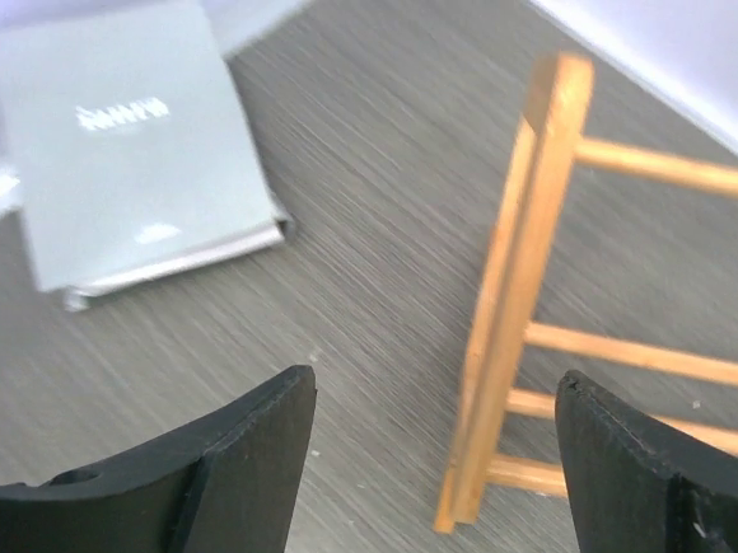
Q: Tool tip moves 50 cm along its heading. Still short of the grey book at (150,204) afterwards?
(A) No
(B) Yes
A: (A)
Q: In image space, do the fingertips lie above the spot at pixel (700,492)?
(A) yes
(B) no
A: (A)
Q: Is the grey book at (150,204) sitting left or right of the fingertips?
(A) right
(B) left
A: (B)
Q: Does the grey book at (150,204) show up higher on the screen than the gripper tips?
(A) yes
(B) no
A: (A)
